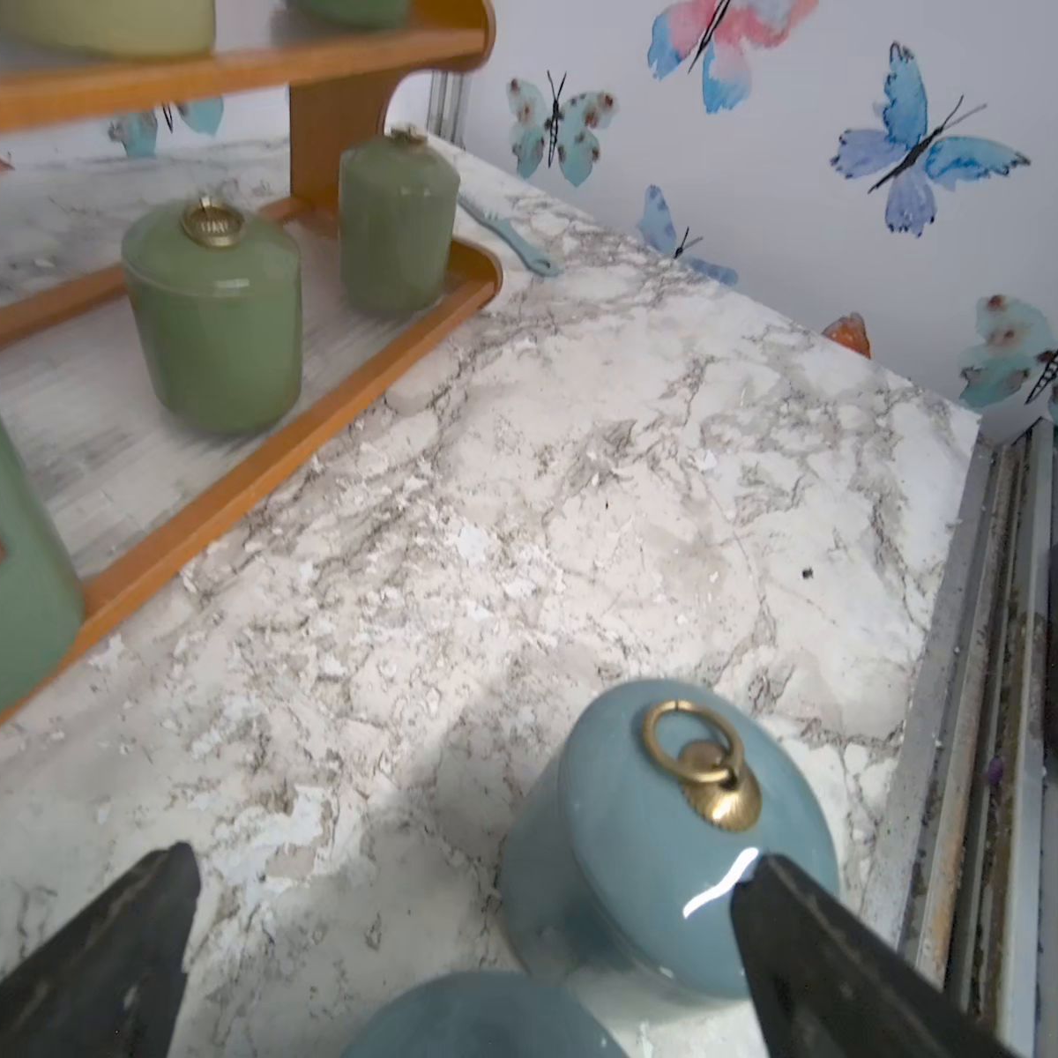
Prompt: To grasp the pot at [396, 174], what opening width is needed (centimeters)? Return JSON.
Response: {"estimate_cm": 7.2}

Prompt: Could you work out the distance between the blue-grey canister at [673, 791] and the pot at [396, 174] (centimeters)? Return JSON.
Response: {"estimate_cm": 33.8}

Prompt: Which is at less depth: the blue-grey canister at [673, 791] or the pot at [396, 174]? Return JSON.
Response: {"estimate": "blue-grey canister"}

